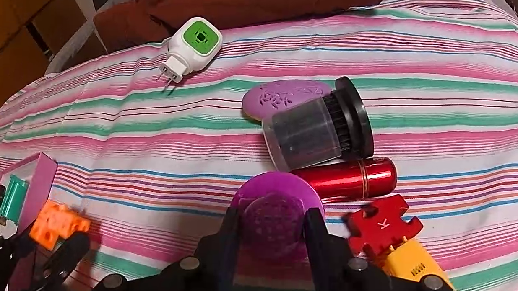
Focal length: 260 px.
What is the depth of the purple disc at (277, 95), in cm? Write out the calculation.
True span ≈ 6.5 cm
Opposite edges: (243, 109), (315, 80)
Span in the image = √((315 − 243)² + (109 − 80)²) = 78 px
Depth = focal length × true span ÷ span in the image = 260 × 6.5 ÷ 78 = 21.7 cm
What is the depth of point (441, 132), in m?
0.184
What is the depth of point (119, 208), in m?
0.192
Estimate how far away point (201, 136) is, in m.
0.222
